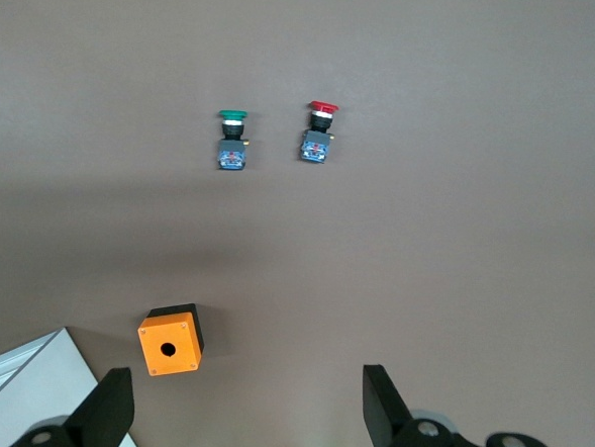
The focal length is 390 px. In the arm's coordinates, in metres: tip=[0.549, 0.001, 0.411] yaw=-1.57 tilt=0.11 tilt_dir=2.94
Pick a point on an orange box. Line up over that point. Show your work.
Orange box: pixel (169, 334)
Spot straight below the gripper: (270, 206)
Offset right in the image ≈ -0.145 m
Offset up in the image ≈ -0.175 m
Image right, in the arm's axes = (cos(yaw), sin(yaw)) = (cos(-1.57), sin(-1.57)) = (0.001, -1.000)
Image up, in the arm's axes = (-sin(yaw), cos(yaw)) = (1.000, 0.001)
Move = offset right × image right + offset up × image up = -0.145 × (0.001, -1.000) + (-0.175) × (1.000, 0.001) = (-0.175, 0.145) m
Goal = tip + move = (0.549, 0.001) + (-0.175, 0.145) = (0.374, 0.146) m
Length of the move = √((-0.175)² + 0.145²) = 0.227 m
Lined up already (within 0.02 m)? 0.227 ≥ 0.02, so no
